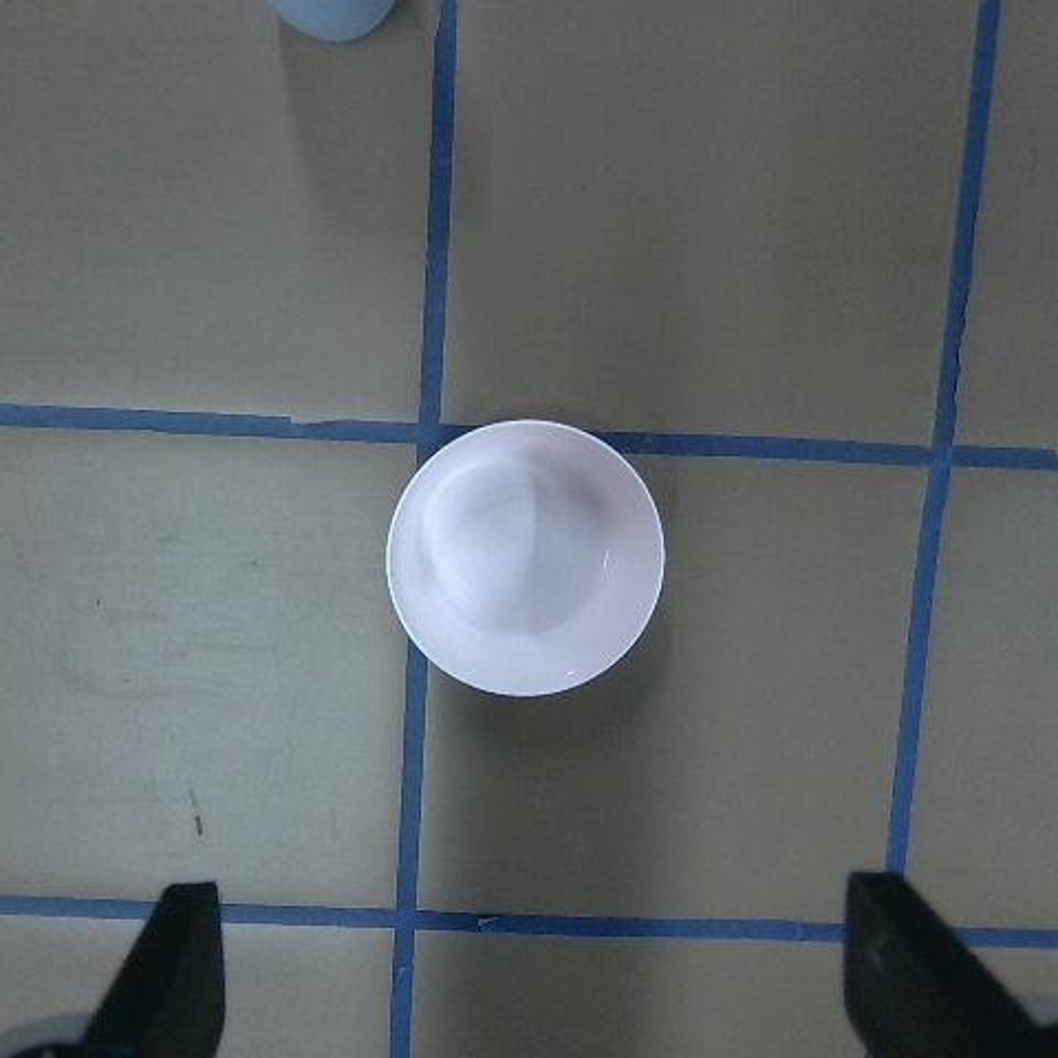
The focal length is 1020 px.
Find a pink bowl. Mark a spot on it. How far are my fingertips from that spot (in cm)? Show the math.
Where the fingertips would meet: at (525, 899), depth ≈ 16.0 cm
Pink bowl: at (525, 556), depth ≈ 47.9 cm
Forward = object depth - fingertip depth = 47.9 - 16.0 = 31.9 cm
Right of the fingertips ≈ 2.5 cm
Down from the fingertips ≈ -4.6 cm
Total distance = √(forward² + right² + down²) = √(31.9² + 2.5² + (-4.6)²) = 32.3 cm
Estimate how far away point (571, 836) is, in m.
0.500
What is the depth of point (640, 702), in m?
0.492
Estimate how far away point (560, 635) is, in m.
0.476
